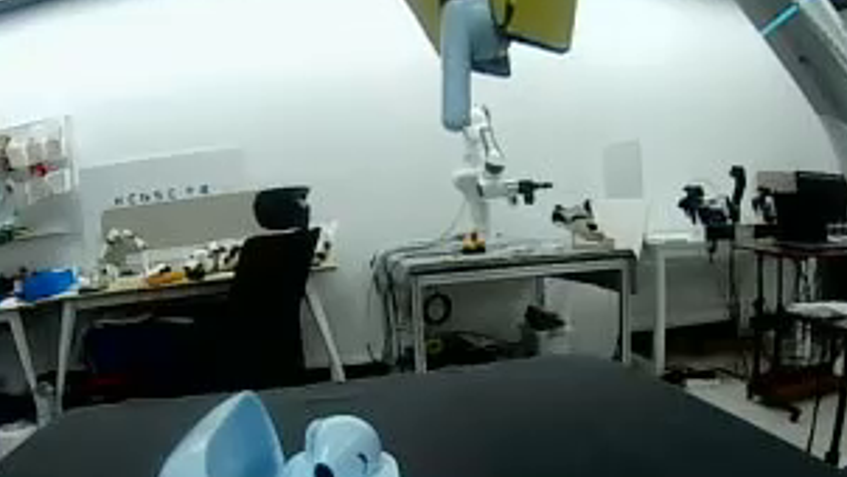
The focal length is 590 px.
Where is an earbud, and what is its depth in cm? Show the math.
Pixel: (340, 441)
Edge pixels: (307, 453), (380, 453)
Size in the image = 380 - 307 = 73 px
Actual size ≈ 1.5 cm
Depth = focal length × actual size / size in the image = 590 × 1.5 / 73 = 12.1 cm
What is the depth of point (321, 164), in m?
3.009
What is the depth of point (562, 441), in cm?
46.2
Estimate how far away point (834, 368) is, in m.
2.221
